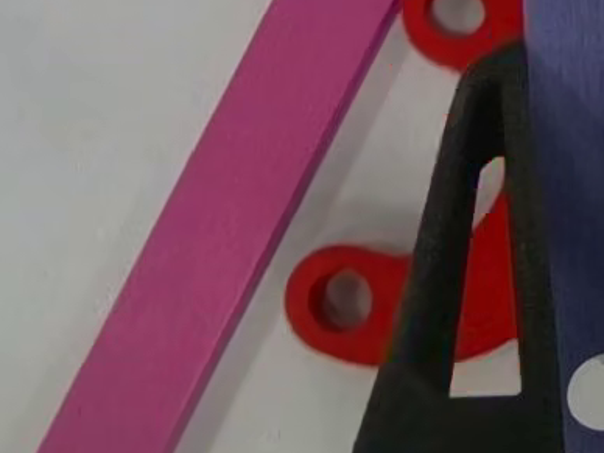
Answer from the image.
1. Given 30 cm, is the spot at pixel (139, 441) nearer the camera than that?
yes
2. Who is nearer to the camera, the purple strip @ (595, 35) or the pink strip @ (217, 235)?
the purple strip
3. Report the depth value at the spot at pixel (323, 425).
17.4 cm
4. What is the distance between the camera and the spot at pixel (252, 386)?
17.6 cm
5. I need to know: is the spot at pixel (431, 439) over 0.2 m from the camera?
no
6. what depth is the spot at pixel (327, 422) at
17.3 cm
